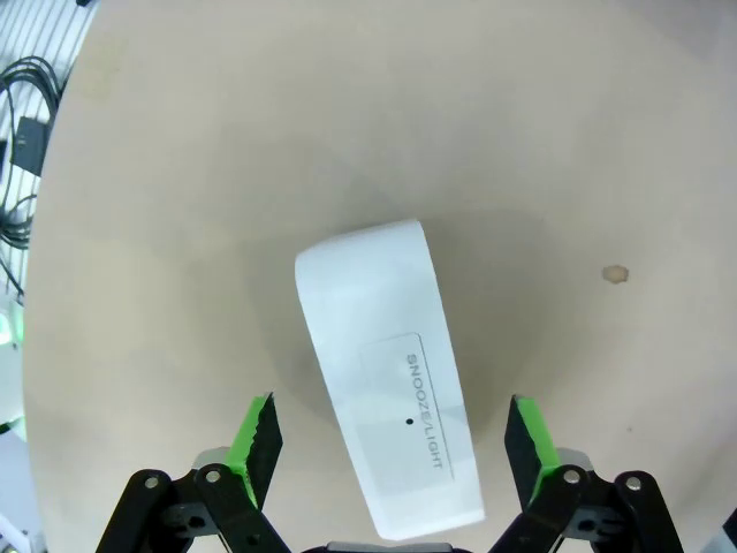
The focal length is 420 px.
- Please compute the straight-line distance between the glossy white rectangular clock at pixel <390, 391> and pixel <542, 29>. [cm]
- Roughly 18.9 cm.
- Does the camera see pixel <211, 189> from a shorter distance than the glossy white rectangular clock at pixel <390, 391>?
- No.
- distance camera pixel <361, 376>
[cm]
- Roughly 14.4 cm.
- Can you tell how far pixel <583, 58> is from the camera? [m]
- Roughly 0.174 m.
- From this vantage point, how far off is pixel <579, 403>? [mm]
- Roughly 210 mm.
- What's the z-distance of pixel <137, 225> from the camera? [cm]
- Roughly 21.9 cm.
